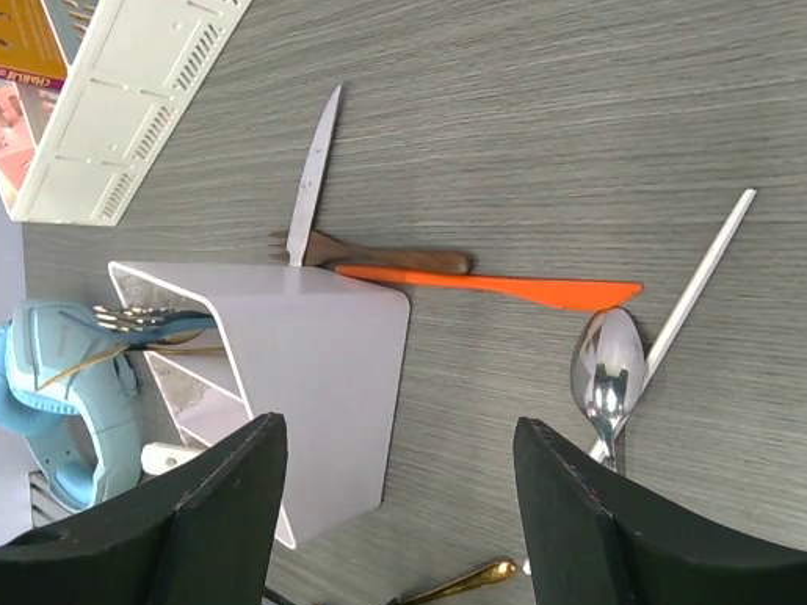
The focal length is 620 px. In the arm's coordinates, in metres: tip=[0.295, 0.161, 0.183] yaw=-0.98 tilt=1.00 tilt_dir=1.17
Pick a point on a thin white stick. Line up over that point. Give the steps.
Thin white stick: pixel (716, 249)
Going straight down, the gripper lands at: (637, 366)
Offset right in the picture ≈ 0.030 m
Offset up in the picture ≈ 0.050 m
Picture right, in the arm's axes = (cos(yaw), sin(yaw)) = (cos(-0.98), sin(-0.98)) = (0.557, -0.830)
Picture up, in the arm's axes = (-sin(yaw), cos(yaw)) = (0.830, 0.557)
Move = offset right × picture right + offset up × picture up = 0.030 × (0.557, -0.830) + 0.050 × (0.830, 0.557) = (0.058, 0.003) m
Goal = tip + move = (0.295, 0.161) + (0.058, 0.003) = (0.353, 0.164) m
Length of the move = √(0.058² + 0.003²) = 0.058 m
Already lined up (within 0.02 m)? 0.058 ≥ 0.02, so no
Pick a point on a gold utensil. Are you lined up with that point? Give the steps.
Gold utensil: pixel (497, 571)
Going straight down, the gripper lands at: (637, 366)
Offset right in the picture ≈ -0.074 m
Offset up in the picture ≈ -0.120 m
Picture right, in the arm's axes = (cos(yaw), sin(yaw)) = (cos(-0.98), sin(-0.98)) = (0.557, -0.830)
Picture up, in the arm's axes = (-sin(yaw), cos(yaw)) = (0.830, 0.557)
Move = offset right × picture right + offset up × picture up = -0.074 × (0.557, -0.830) + (-0.120) × (0.830, 0.557) = (-0.141, -0.005) m
Goal = tip + move = (0.295, 0.161) + (-0.141, -0.005) = (0.154, 0.156) m
Length of the move = √((-0.141)² + (-0.005)²) = 0.141 m
Lined up (within 0.02 m)? 0.141 ≥ 0.02, so no
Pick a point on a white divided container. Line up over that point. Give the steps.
White divided container: pixel (314, 339)
Going straight down, the gripper lands at: (637, 366)
Offset right in the picture ≈ -0.132 m
Offset up in the picture ≈ 0.009 m
Picture right, in the arm's axes = (cos(yaw), sin(yaw)) = (cos(-0.98), sin(-0.98)) = (0.557, -0.830)
Picture up, in the arm's axes = (-sin(yaw), cos(yaw)) = (0.830, 0.557)
Move = offset right × picture right + offset up × picture up = -0.132 × (0.557, -0.830) + 0.009 × (0.830, 0.557) = (-0.066, 0.115) m
Goal = tip + move = (0.295, 0.161) + (-0.066, 0.115) = (0.229, 0.276) m
Length of the move = √((-0.066)² + 0.115²) = 0.133 m
Already lined up (within 0.02 m)? 0.133 ≥ 0.02, so no
